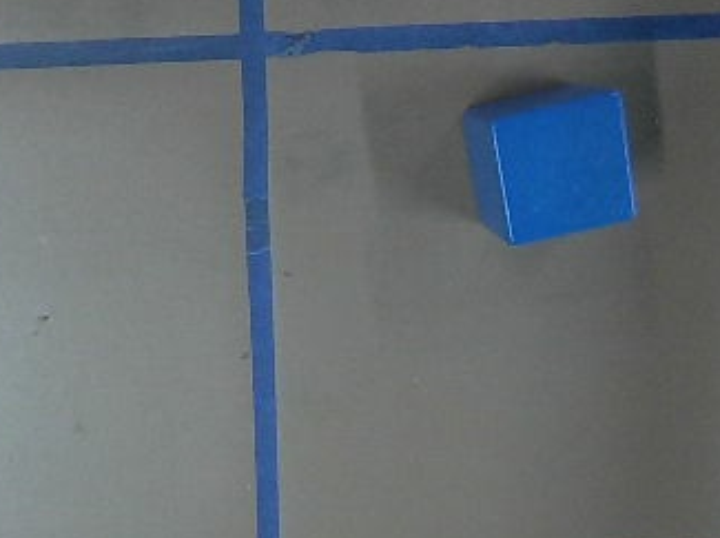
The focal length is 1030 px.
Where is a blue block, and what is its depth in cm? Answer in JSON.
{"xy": [548, 151], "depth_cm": 37.9}
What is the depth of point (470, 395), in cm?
45.9
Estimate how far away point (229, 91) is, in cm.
41.9
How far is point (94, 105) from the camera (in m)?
0.419
